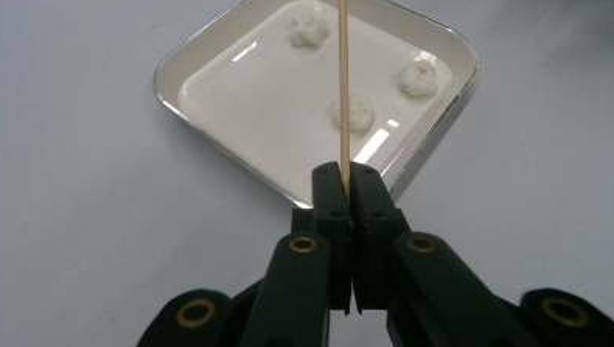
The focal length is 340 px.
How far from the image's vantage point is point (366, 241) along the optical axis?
0.238 ft

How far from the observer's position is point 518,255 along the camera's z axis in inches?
6.22

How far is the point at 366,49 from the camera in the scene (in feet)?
0.733

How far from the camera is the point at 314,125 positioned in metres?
0.194

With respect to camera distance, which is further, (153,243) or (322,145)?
(322,145)

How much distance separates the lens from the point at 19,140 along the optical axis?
19.4 cm

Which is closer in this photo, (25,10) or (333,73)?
(333,73)

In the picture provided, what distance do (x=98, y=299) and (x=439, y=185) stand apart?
17.2cm

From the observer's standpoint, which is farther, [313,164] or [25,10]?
[25,10]

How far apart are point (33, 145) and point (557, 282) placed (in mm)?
281

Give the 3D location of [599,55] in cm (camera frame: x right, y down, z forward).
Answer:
(19.4, -7.8, 22.1)

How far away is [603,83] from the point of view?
0.209 m

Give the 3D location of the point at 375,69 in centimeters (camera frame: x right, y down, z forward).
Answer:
(4.4, -6.6, 21.4)

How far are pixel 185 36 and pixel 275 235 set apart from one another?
0.526 ft

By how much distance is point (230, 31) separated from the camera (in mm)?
222

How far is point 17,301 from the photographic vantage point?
5.94 inches

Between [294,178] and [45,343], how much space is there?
0.426 ft
